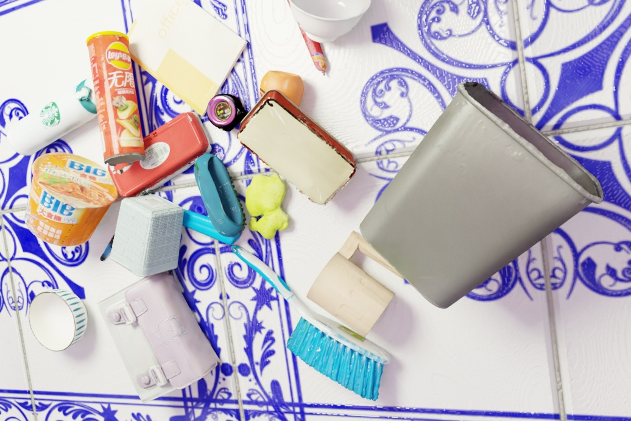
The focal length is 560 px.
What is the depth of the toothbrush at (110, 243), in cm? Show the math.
Opposite edges: (146, 191), (101, 260)
Physical size parallel to the image plane: about 14.9 cm
Apparent size = sqrt((146 - 101)^2 + (260 - 191)^2) = 82 px
Depth = focal length * physical size / apparent size = 560 * 14.9 / 82 = 101.8 cm
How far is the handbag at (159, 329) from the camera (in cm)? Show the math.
Opposite edges: (133, 283), (185, 387)
Physical size parallel to the image plane: about 20.3 cm
Apparent size = sqrt((185 - 133)^2 + (387 - 283)^2) = 116 px
Depth = focal length * physical size / apparent size = 560 * 20.3 / 116 = 98.0 cm
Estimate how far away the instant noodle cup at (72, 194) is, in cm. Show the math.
Opposite edges: (68, 153), (68, 246)
Physical size parallel to the image plane: about 16.6 cm
Apparent size = 246 - 153 = 93 px
Depth = focal length * physical size / apparent size = 560 * 16.6 / 93 = 100.0 cm
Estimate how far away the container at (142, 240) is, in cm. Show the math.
Opposite edges: (147, 195), (147, 276)
Physical size parallel to the image plane: about 13.7 cm
Apparent size = 276 - 195 = 81 px
Depth = focal length * physical size / apparent size = 560 * 13.7 / 81 = 94.7 cm
